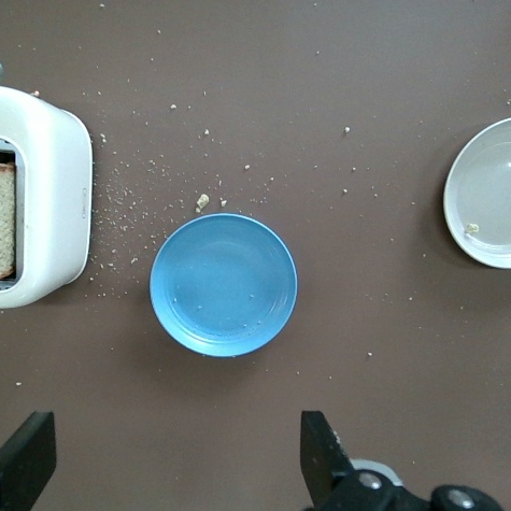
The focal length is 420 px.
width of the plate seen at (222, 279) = 20 centimetres.
